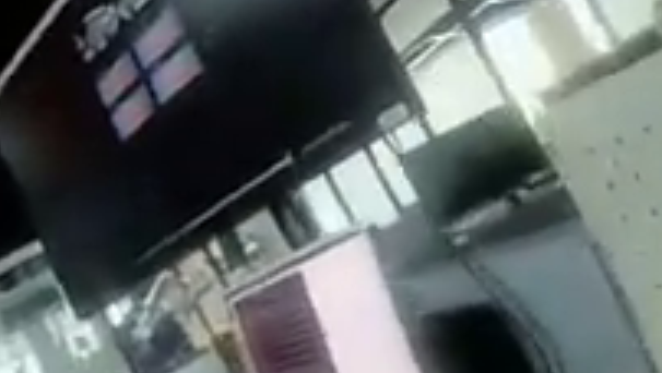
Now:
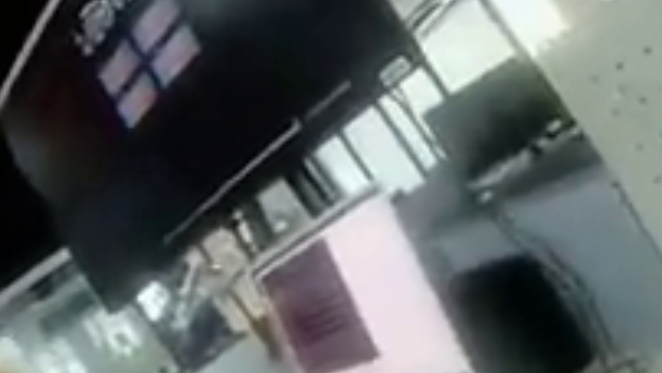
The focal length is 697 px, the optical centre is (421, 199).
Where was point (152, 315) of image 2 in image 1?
[114, 321]
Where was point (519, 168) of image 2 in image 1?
[495, 216]
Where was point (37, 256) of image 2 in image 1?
[7, 247]
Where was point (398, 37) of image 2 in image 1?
[395, 78]
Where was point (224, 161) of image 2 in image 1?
[214, 187]
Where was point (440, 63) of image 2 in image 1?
[428, 103]
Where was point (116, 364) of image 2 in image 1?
[72, 365]
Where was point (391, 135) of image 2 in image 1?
[373, 173]
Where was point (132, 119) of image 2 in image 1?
[125, 131]
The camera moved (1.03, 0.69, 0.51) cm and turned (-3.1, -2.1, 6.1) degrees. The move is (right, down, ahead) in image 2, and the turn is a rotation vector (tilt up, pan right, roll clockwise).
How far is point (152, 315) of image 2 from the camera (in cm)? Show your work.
Same point in image 1: (114, 321)
Lens distortion: too large to triangulate
Depth by eye ≈ 493.6 cm
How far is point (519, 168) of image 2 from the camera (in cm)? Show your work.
Same point in image 1: (495, 216)
Lens distortion: small
With the camera's turn undone = (495, 216) rotated by (3.1, 2.1, -6.1) degrees = (520, 169)
Shift in x = 520 − 519 = 1 px, too small to triangulate
Depth by eye ≈ 302.3 cm
